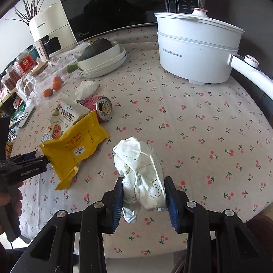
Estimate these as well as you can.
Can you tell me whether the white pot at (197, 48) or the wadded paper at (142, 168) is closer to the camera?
The wadded paper is in front.
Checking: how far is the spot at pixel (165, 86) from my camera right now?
29.0cm.
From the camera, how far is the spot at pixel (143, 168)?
Estimated at 9.5cm.
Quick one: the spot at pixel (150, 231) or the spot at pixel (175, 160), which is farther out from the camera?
The spot at pixel (175, 160), I'd say.
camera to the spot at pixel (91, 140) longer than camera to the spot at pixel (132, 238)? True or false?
True
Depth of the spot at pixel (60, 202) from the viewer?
Depth: 18.7cm.
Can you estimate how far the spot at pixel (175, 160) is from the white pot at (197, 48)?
It's about 23.4cm.
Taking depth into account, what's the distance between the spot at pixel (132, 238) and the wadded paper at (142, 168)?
Straight line: 11.8cm.
